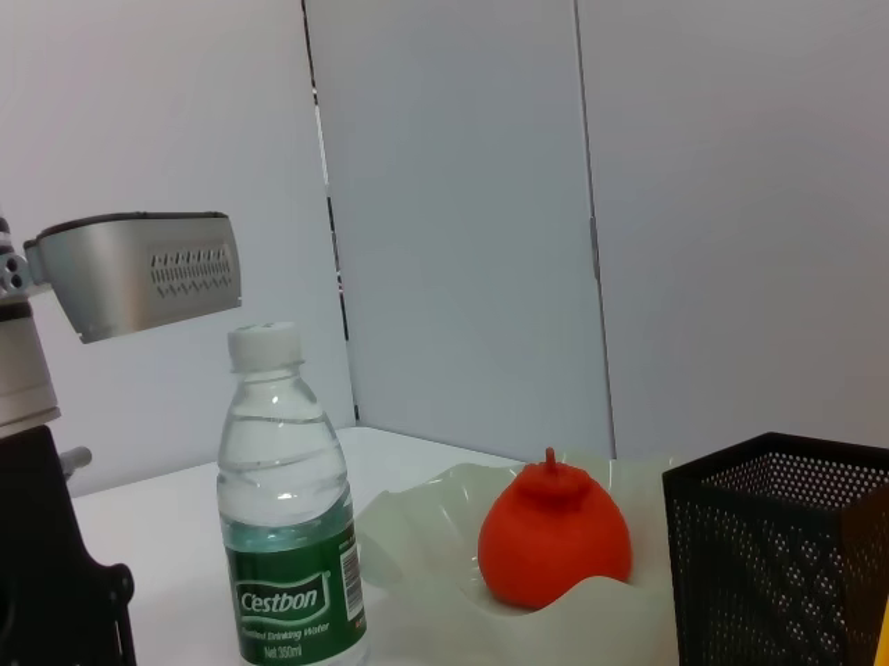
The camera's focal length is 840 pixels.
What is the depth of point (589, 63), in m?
0.625
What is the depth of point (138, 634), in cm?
49.1
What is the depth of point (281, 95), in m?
0.927
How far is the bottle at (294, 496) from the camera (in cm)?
37.5
